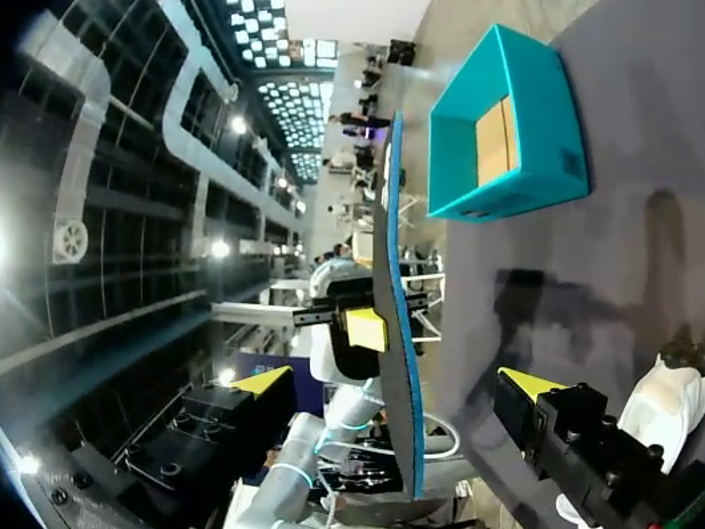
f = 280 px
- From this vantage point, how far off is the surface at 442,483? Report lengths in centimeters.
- Roughly 120.6 centimeters.
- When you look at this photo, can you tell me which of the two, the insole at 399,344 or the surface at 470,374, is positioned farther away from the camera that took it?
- The surface at 470,374.
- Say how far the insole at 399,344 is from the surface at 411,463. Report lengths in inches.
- Roughly 2.9 inches.
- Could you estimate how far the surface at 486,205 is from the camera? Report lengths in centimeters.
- Roughly 46.0 centimeters.
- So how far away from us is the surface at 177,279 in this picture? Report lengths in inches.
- Roughly 220.0 inches.
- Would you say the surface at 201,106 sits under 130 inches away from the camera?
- No.
